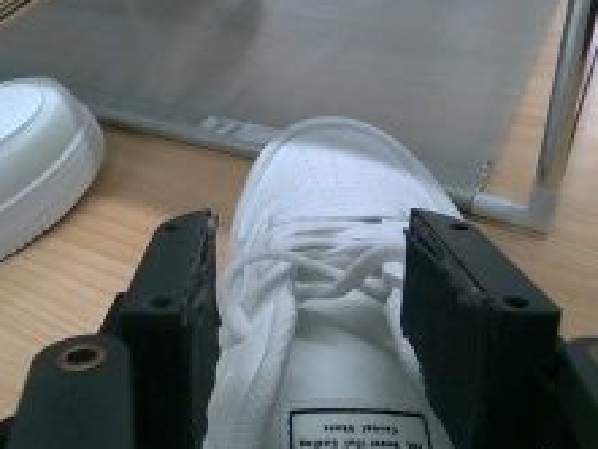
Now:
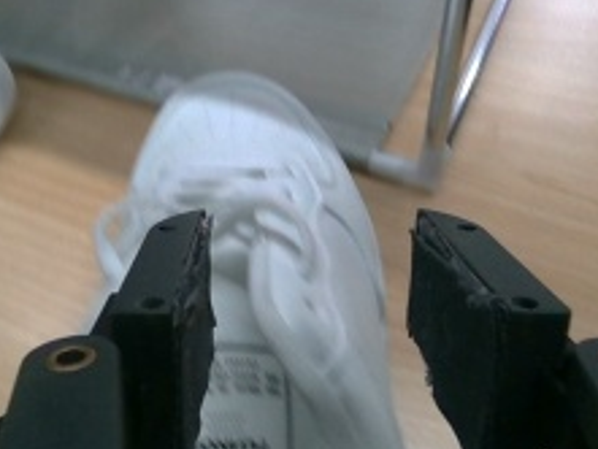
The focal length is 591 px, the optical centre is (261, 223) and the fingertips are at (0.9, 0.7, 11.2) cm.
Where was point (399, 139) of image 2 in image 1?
[502, 178]
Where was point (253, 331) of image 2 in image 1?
[391, 395]
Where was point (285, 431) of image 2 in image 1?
out of view
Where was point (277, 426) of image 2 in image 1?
out of view
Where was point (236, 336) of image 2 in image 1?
[373, 401]
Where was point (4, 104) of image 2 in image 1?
[94, 159]
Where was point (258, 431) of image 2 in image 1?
out of view
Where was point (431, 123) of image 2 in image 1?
[544, 159]
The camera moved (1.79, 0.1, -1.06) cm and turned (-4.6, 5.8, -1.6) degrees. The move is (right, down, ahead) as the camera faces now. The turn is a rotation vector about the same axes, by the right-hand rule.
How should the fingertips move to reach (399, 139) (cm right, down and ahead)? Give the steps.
Same point in image 1: (502, 178)
Lens distortion: small
Without the rotation = (502, 178) rotated by (4.6, -5.8, 1.6) degrees = (438, 138)
Shift in x = 438 - 399 = 39 px
Pixels from centre = 438 - 261 = 177 px
Depth = (focal length * move right - pixels from centre * move ahead) / shift = (591 * 1.79 - 177 * (-1.06)) / 39 = (1057.89 - (-187.62)) / 39 = 1245.51 / 39 = 31.9 cm
Right of the camera = (x - centre x) * depth / focal length = (399 - 261) * 31.9 / 591 = 7.4 cm
Down from the camera = (y - centre y) * depth / focal length = (139 - 223) * 31.9 / 591 = -4.5 cm
Offset = (right, down, depth) - fingertips = (7.4, -4.5, 31.9) - (0.9, 0.7, 11.2) = (6.5, -5.2, 20.7) cm
Between the fingers? no
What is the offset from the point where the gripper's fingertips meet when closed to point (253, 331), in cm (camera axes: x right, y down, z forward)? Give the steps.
Same point in image 1: (391, 395)
Lens distortion: small
Without the rotation = (391, 395) rotated by (4.6, -5.8, 1.6) degrees = (323, 345)
Shift in x = 323 - 253 = 70 px
Pixels from centre = 323 - 261 = 62 px
Depth = (focal length * move right - pixels from centre * move ahead) / shift = (591 * 1.79 - 62 * (-1.06)) / 70 = (1057.89 - (-65.72)) / 70 = 1123.61 / 70 = 16.1 cm
Right of the camera = (x - centre x) * depth / focal length = (253 - 261) * 16.1 / 591 = -0.2 cm
Down from the camera = (y - centre y) * depth / focal length = (331 - 223) * 16.1 / 591 = 2.9 cm
Offset = (right, down, depth) - fingertips = (-0.2, 2.9, 16.1) - (0.9, 0.7, 11.2) = (-1.1, 2.2, 4.9) cm
Between the fingers? no
